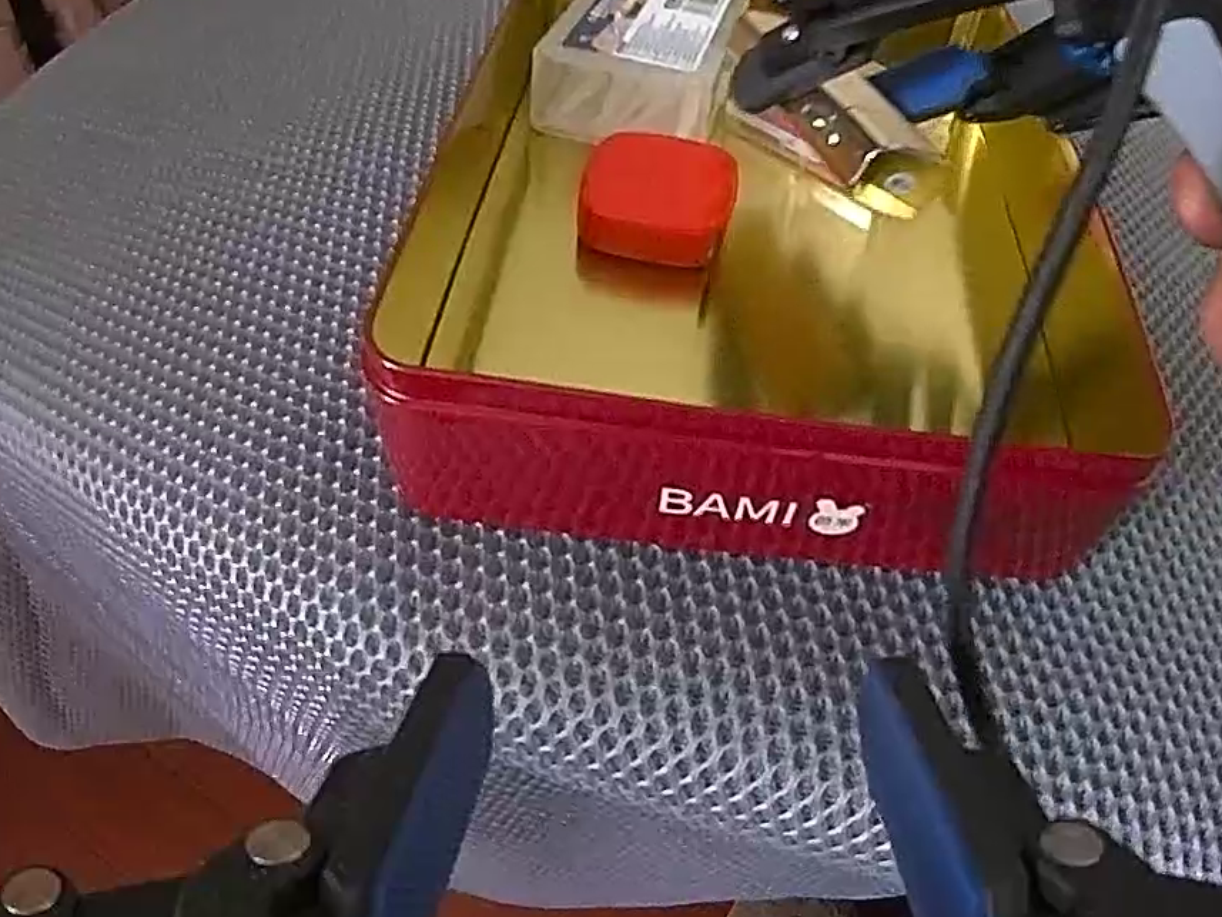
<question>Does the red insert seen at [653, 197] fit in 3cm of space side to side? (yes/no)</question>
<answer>no</answer>
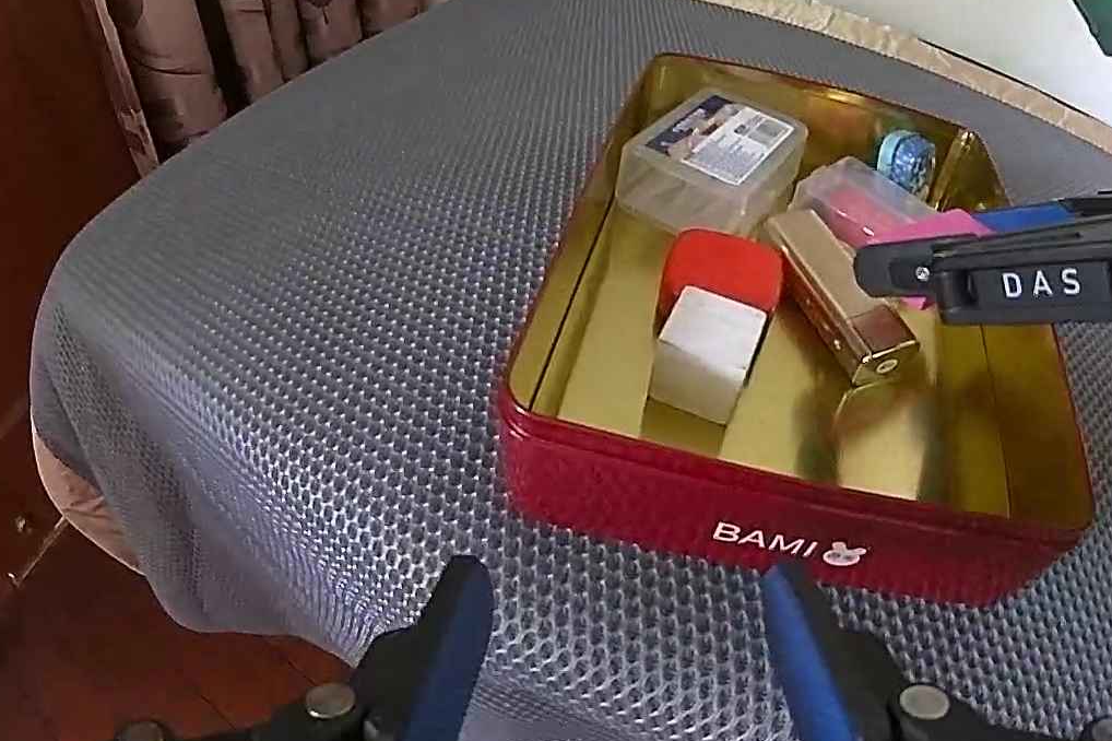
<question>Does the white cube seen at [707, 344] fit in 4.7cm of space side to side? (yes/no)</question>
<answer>yes</answer>
